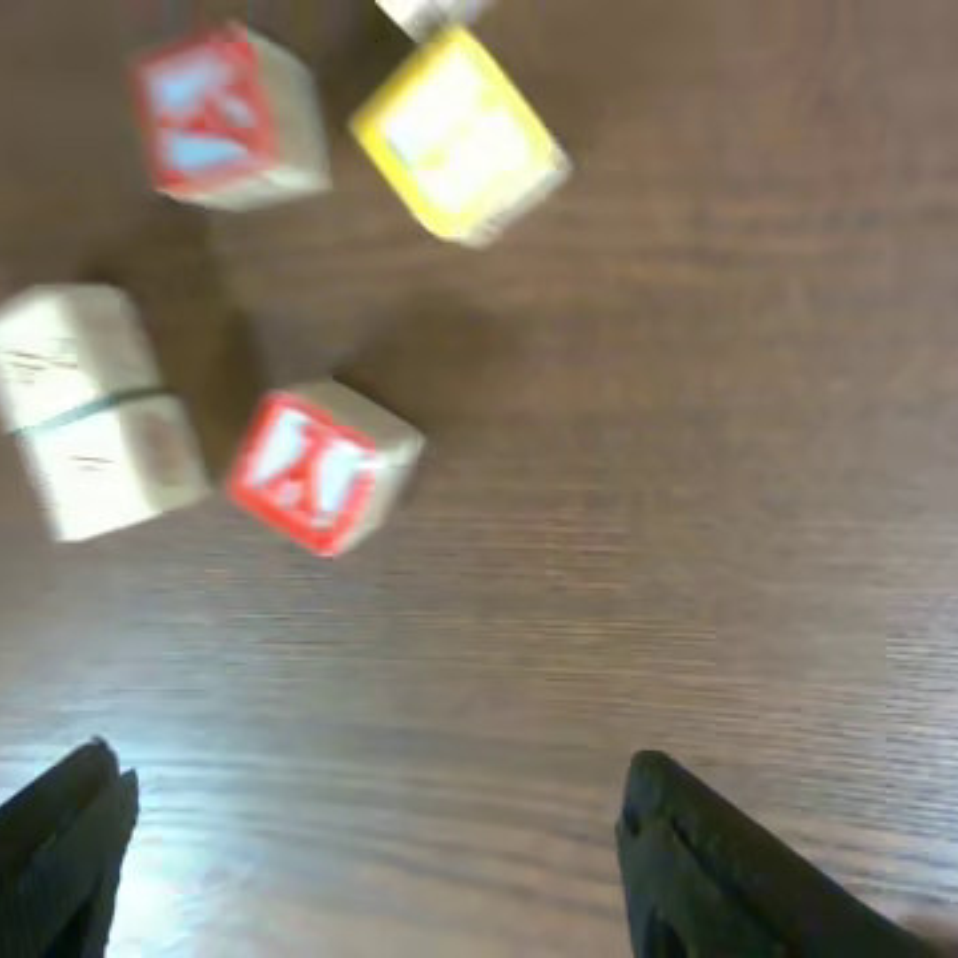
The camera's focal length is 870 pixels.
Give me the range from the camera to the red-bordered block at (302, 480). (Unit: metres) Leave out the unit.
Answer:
0.202
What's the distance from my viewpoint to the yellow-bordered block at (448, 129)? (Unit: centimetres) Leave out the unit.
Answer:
17.5
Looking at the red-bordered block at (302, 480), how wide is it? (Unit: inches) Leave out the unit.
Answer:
1.3
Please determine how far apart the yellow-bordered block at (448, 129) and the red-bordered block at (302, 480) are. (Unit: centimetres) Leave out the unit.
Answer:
8.3
